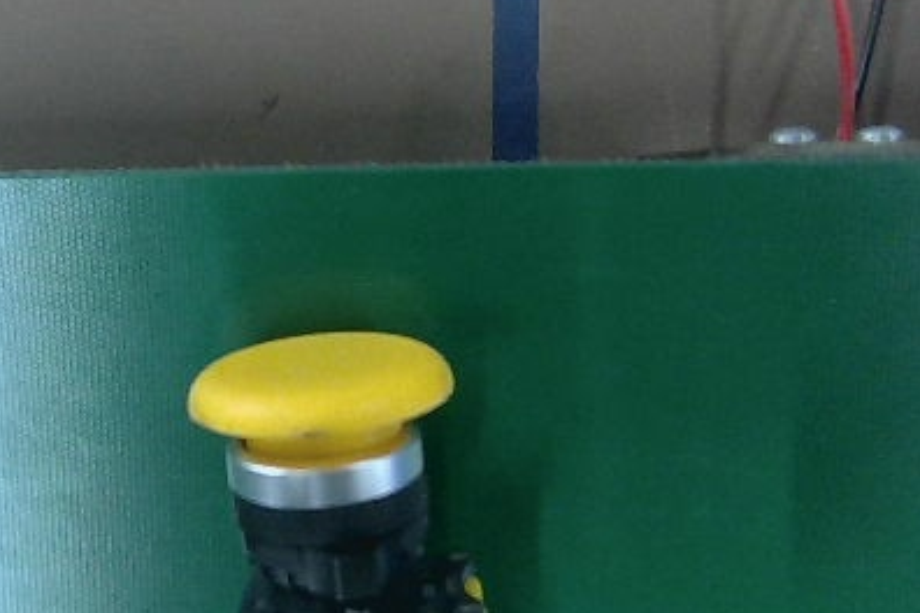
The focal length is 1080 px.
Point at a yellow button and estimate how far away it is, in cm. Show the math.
Location: (312, 400)
Edges: (189, 399), (447, 399)
Span in pixels = 447 − 189 = 258 px
Real span ≈ 4.0 cm
Distance = focal length × real span / span in pixels = 1080 × 4.0 / 258 = 16.7 cm
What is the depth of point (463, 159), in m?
0.246
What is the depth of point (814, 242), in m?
0.174
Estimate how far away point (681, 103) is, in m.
0.243
